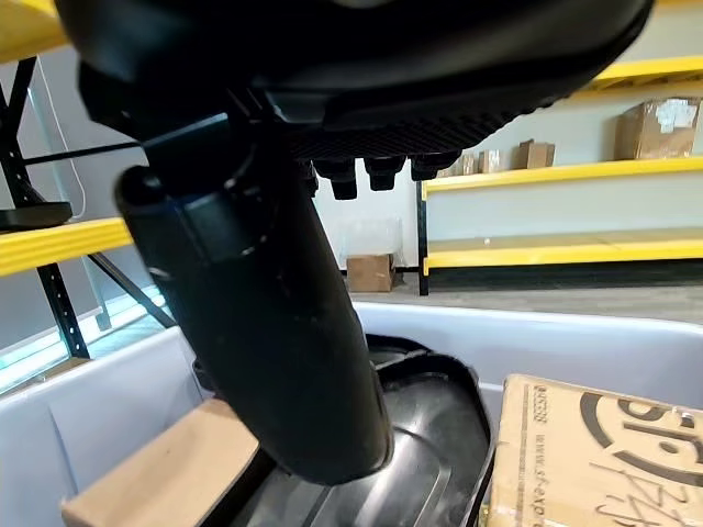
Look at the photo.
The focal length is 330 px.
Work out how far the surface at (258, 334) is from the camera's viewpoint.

It's about 0.062 m away.

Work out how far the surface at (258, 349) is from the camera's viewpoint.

It's about 0.063 m away.

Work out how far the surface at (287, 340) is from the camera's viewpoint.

It's about 0.064 m away.

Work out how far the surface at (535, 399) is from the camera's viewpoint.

It's about 0.251 m away.

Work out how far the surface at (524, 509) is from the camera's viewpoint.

It's about 0.175 m away.

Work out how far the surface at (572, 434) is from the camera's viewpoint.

It's about 0.215 m away.

